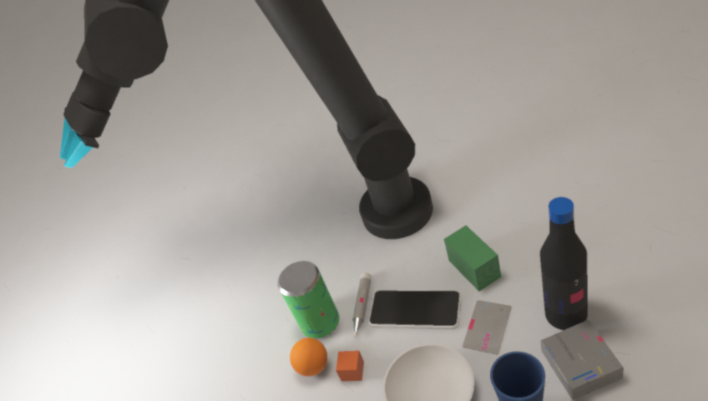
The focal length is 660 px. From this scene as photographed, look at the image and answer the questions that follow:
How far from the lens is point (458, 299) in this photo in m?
1.02

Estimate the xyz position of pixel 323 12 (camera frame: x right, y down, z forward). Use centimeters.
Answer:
(-4.1, -25.0, 88.2)

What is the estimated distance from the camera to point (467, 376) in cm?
91.9

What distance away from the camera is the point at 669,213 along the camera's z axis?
3.435 ft

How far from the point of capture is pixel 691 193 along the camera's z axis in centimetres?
106.3

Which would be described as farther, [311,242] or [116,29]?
[311,242]

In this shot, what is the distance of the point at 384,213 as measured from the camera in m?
1.15

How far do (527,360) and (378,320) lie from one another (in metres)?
0.27

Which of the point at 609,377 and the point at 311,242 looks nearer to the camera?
the point at 609,377

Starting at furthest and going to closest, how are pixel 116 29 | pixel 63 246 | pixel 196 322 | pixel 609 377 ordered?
pixel 63 246 → pixel 196 322 → pixel 609 377 → pixel 116 29

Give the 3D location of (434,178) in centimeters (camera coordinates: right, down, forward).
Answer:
(15.0, -4.1, 123.3)

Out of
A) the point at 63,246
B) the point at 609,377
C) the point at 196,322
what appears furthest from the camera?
the point at 63,246

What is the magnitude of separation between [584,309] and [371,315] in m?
0.32

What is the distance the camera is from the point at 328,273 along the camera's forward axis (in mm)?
1136

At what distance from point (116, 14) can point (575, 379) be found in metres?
0.74

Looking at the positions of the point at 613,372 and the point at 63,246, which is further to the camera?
the point at 63,246

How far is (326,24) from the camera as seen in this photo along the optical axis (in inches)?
34.93

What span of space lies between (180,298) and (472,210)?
21.27 inches

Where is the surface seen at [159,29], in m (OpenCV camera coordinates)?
(-0.244, -0.214, 0.830)

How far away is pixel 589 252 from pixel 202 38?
49.40 inches

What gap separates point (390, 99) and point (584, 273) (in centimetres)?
68.2

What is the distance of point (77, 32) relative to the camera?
6.833 ft

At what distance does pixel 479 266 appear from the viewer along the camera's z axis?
3.275 ft
